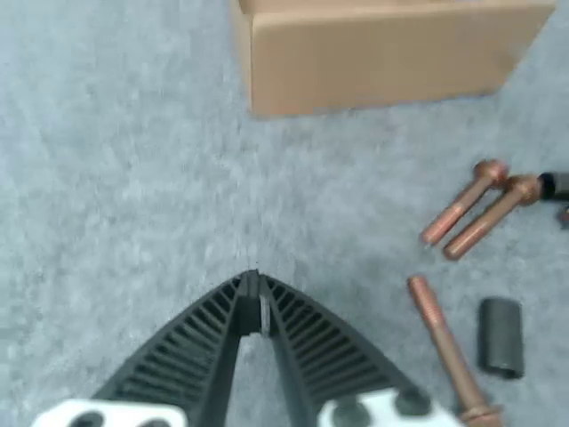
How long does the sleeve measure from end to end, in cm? 3.7 centimeters
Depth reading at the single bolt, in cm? 18.9 centimeters
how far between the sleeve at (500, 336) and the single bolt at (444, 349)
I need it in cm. 2.7 centimeters
